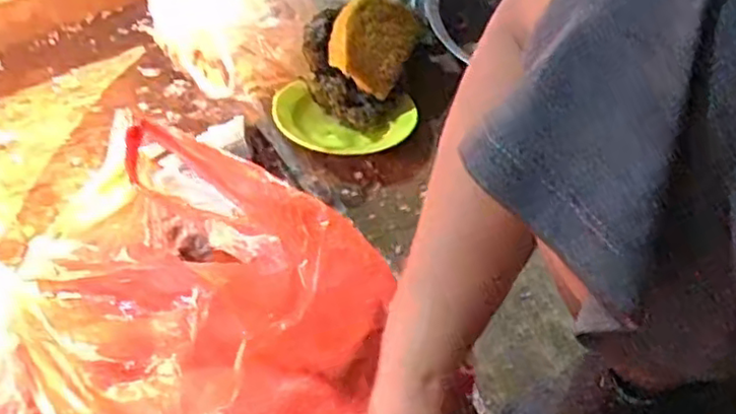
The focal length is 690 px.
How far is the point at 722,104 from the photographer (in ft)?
0.56

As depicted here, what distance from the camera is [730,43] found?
16.6 cm

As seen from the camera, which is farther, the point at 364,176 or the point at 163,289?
the point at 364,176

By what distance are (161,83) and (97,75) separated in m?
0.08

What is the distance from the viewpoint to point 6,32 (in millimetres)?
832

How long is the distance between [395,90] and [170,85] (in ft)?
0.85

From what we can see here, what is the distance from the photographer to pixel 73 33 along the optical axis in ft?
2.84

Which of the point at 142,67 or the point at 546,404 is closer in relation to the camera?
the point at 546,404

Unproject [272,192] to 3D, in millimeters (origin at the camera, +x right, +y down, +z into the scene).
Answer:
(-64, -10, 492)

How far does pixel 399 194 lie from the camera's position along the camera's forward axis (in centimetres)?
69.2

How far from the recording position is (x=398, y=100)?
0.73 metres

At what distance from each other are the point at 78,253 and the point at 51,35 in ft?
1.28

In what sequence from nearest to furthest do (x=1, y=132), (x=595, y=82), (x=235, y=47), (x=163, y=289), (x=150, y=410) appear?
(x=595, y=82) → (x=150, y=410) → (x=163, y=289) → (x=235, y=47) → (x=1, y=132)

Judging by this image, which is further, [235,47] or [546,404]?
[235,47]

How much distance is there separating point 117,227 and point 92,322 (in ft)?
0.29

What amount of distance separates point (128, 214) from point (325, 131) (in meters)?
0.21

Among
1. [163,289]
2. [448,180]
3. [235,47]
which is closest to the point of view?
[448,180]

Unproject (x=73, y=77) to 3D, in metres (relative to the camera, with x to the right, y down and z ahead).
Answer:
(-0.325, -0.144, 0.837)

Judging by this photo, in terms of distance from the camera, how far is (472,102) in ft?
1.32

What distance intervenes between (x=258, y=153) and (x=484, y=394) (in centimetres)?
34.7

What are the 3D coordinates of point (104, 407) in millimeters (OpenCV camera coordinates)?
(-177, 137, 496)

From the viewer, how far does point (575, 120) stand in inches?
7.81

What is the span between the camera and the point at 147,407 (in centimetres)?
48.1
